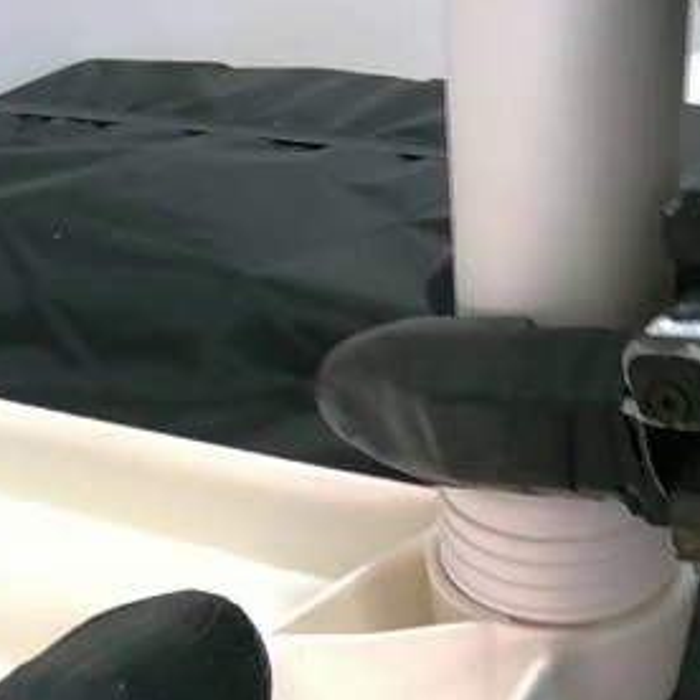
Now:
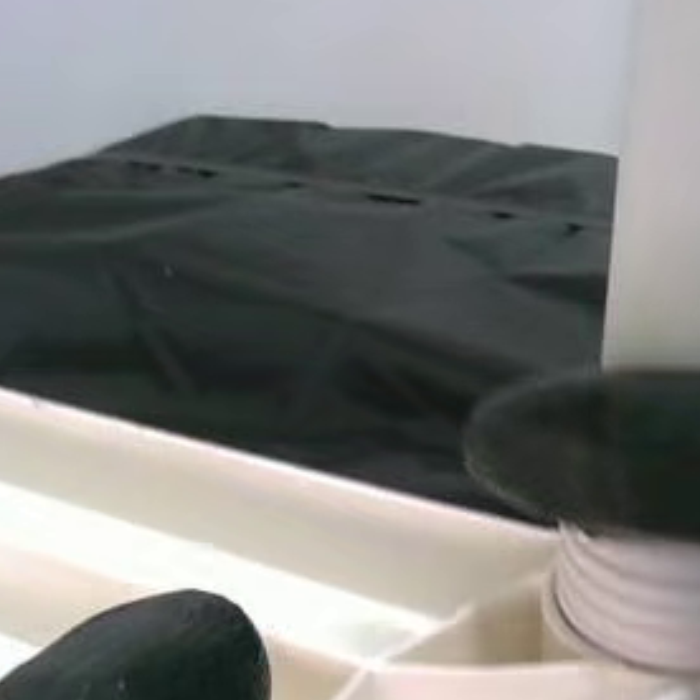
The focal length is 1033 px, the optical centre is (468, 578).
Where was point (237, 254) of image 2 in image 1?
[132, 212]
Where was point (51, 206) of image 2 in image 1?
out of view
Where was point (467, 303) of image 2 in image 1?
[373, 253]
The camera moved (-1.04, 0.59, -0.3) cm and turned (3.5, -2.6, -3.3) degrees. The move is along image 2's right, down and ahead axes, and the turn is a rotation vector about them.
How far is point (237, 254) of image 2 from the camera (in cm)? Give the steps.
Match in image 1: (132, 212)
Lens distortion: small
With the camera's turn undone = (132, 212) rotated by (-3.5, 2.6, 3.3) degrees = (208, 269)
Parallax in x = 208 - 237 = -29 px
Pixels from centre = 208 - 468 = -260 px
Depth = (focal length * move right - pixels from centre * move ahead) / parallax = (1033 * (-1.04) - (-260) * (-0.3)) / (-29) = (-1074.32 - 78) / (-29) = -1152.32 / (-29) = 39.7 cm
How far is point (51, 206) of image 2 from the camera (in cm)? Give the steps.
Match in image 1: out of view, so can't triangulate
Estimated depth ~ 44.6 cm
